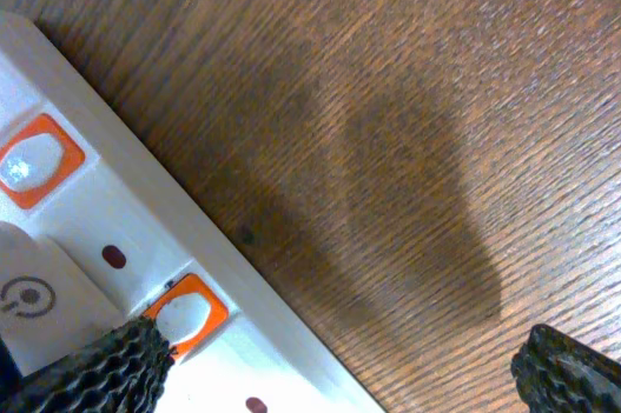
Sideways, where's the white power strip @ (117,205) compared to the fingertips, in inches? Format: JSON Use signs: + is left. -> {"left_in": 2.2}
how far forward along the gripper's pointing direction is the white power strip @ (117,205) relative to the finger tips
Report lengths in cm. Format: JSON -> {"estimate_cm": 1.4}
